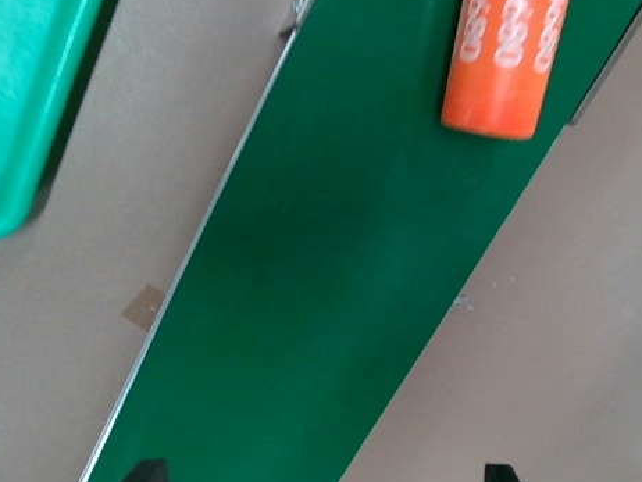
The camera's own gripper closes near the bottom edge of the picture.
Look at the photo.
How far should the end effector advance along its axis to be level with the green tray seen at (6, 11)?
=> 13.0 centimeters
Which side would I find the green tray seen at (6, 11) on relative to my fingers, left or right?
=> Left
